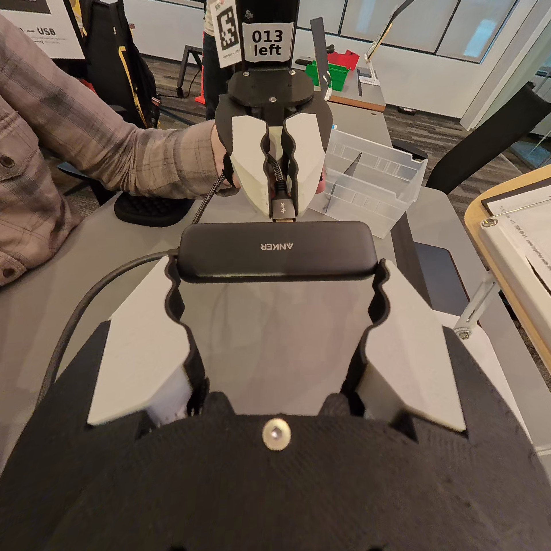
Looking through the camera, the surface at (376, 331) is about 0.080 m away.
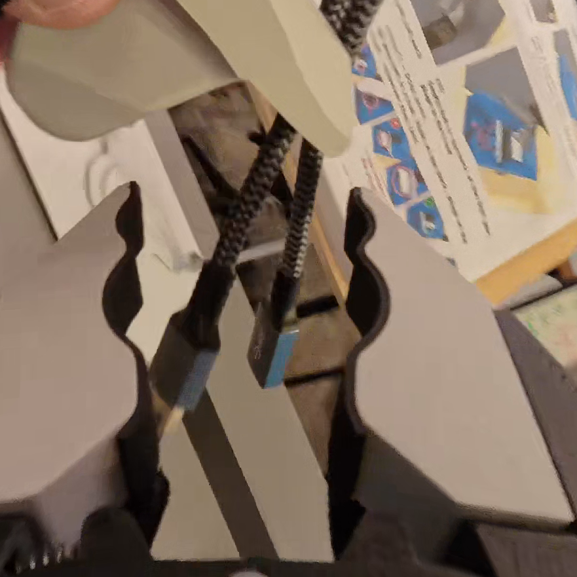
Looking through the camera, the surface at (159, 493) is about 0.354 m away.
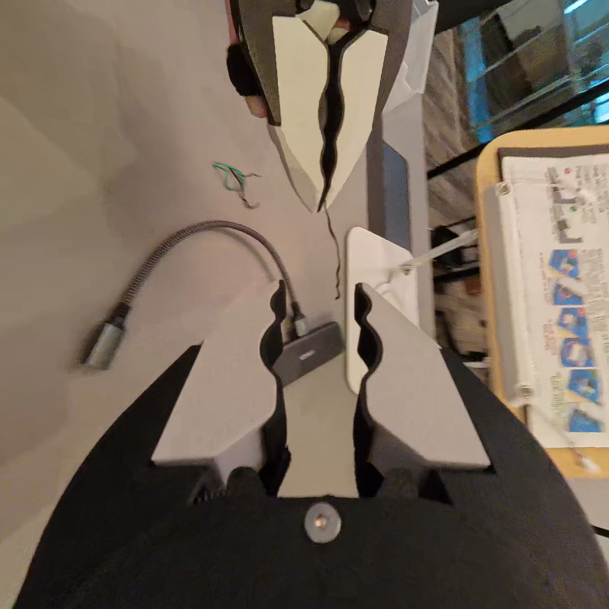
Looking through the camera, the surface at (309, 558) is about 0.044 m away.
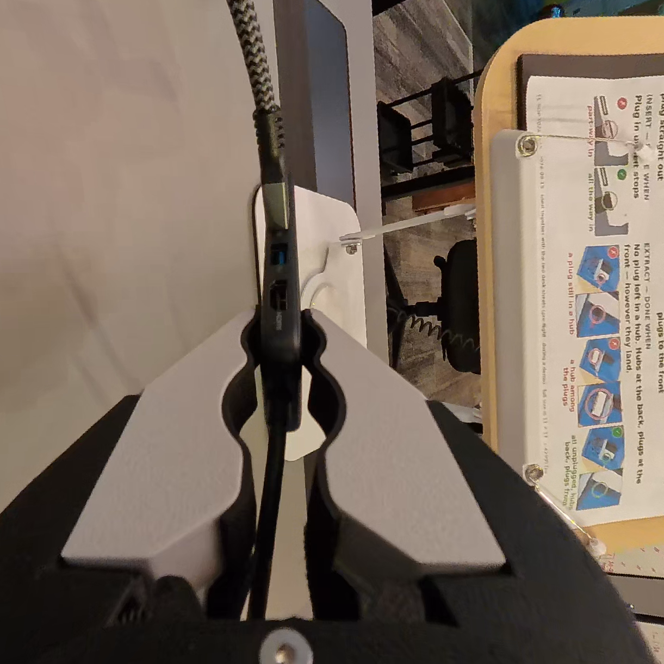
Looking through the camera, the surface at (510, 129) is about 0.275 m away.
